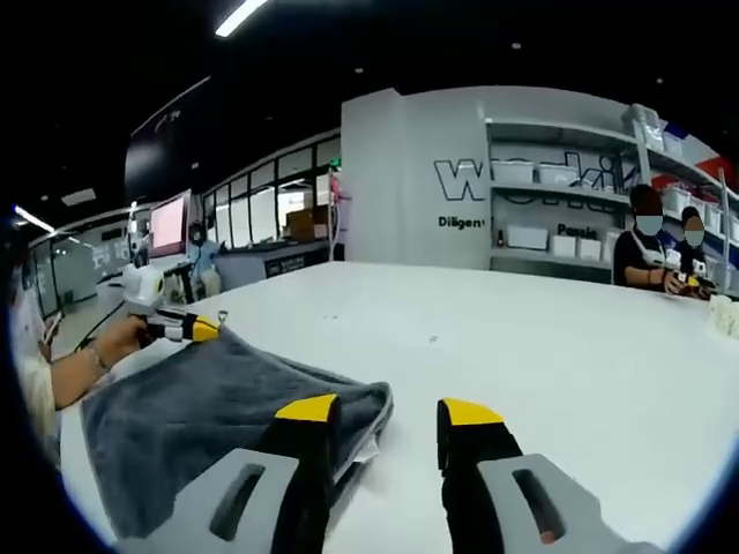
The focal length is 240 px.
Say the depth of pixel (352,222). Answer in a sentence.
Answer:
Its depth is about 9.0 ft.
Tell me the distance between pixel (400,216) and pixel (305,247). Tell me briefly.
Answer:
Straight line: 3.6 ft.
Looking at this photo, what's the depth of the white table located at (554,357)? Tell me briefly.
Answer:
0.9 ft from the camera.
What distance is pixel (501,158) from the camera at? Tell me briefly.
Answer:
Somewhere near 6.7 ft.
